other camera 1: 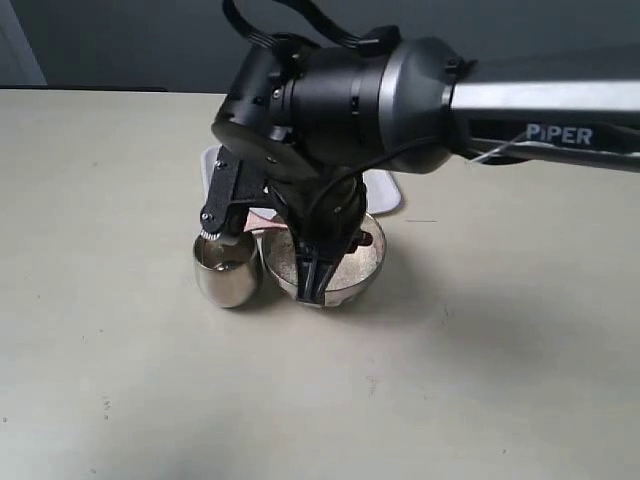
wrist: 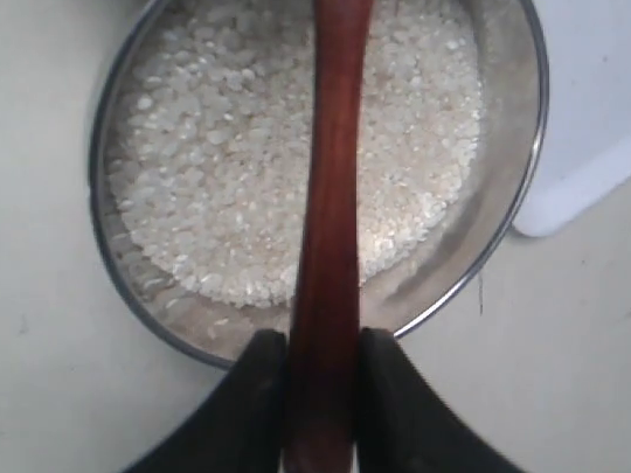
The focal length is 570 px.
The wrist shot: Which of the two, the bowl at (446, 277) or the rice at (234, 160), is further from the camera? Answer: The bowl.
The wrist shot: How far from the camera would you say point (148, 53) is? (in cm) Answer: Approximately 13.5 cm.
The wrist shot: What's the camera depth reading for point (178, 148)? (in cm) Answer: Approximately 15.7 cm.
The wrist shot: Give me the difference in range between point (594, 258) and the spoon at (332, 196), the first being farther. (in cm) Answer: Approximately 23.7 cm.
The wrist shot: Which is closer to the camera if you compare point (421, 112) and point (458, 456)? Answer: Point (458, 456).
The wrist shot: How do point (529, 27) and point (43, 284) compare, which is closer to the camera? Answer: Point (529, 27).
